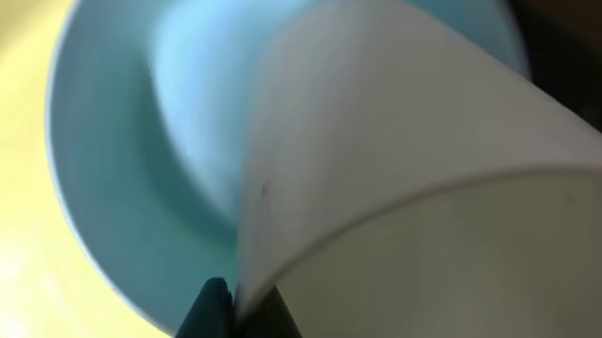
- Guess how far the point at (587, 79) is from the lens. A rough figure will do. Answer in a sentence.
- As far as I can tell, the point at (587, 79) is 20cm from the camera.
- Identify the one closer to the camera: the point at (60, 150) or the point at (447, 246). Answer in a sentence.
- In this photo, of the point at (60, 150) and the point at (447, 246), the one closer to the camera is the point at (60, 150).
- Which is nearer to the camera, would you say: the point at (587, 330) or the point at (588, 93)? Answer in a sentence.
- Of the point at (587, 330) and the point at (588, 93), the one in front from the camera's view is the point at (587, 330).
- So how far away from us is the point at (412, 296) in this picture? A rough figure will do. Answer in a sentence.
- The point at (412, 296) has a depth from the camera of 14cm.
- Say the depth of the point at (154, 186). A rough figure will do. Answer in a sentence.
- The point at (154, 186) lies at roughly 14cm from the camera.
